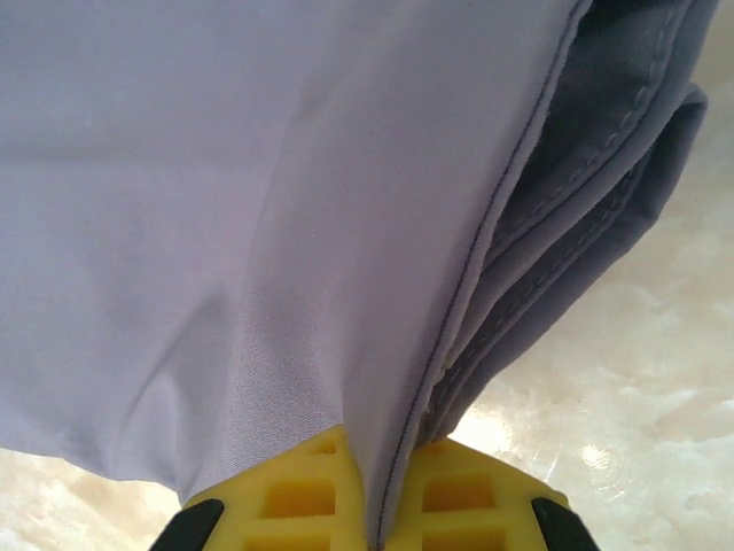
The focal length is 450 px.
1. Tell me if the marbled table at x=642, y=379 is farther away than the lavender-grey skirt at x=229, y=207.
no
2. Give the 3D distance separating the lavender-grey skirt at x=229, y=207 and the marbled table at x=642, y=379.
A string stretched from the lavender-grey skirt at x=229, y=207 to the marbled table at x=642, y=379 would measure 155 millimeters.
3. Distance from camera to the spot at pixel x=79, y=136: does it exceed 400 millimeters?
no
4. Estimate the distance that separates the spot at pixel x=158, y=246 and the spot at pixel x=583, y=335.
The straight-line distance between the spot at pixel x=158, y=246 and the spot at pixel x=583, y=335 is 161 millimeters.
5. farther from camera: the spot at pixel x=120, y=534 or the spot at pixel x=158, y=447?
Between the spot at pixel x=120, y=534 and the spot at pixel x=158, y=447, the object deeper in the scene is the spot at pixel x=120, y=534.
6. How far is the spot at pixel x=252, y=137 from where the picture was taken?
Seen from the camera, the spot at pixel x=252, y=137 lies at a depth of 161 millimeters.
7. The spot at pixel x=158, y=447 and the spot at pixel x=252, y=137: distance?
The spot at pixel x=158, y=447 and the spot at pixel x=252, y=137 sit about 136 millimeters from each other.
